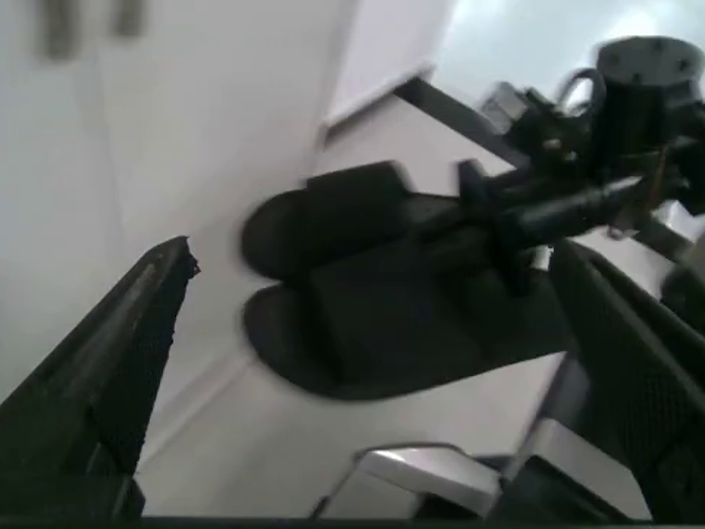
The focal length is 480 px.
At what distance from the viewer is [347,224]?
1.182 ft

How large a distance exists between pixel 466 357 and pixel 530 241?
92mm

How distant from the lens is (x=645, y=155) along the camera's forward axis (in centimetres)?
30.6

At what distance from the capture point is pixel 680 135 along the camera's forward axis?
0.985 ft

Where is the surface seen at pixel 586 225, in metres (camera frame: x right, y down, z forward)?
(0.156, -0.026, 0.325)

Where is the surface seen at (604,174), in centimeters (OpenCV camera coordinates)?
(16.4, -5.9, 31.7)

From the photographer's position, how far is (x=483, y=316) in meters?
0.354

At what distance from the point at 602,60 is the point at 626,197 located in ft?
0.292

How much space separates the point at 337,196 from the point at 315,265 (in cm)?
6.2

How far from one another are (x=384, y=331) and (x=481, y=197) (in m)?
0.117

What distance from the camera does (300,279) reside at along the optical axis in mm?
352

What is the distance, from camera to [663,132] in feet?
0.967

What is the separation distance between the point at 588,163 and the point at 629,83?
2.11 inches

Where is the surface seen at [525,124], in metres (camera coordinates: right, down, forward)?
(0.106, -0.087, 0.301)

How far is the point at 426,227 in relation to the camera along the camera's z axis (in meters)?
0.356

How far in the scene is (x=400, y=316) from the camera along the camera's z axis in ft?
1.123

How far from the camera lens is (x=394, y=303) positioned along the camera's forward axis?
1.135 ft

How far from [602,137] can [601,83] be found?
0.115 ft
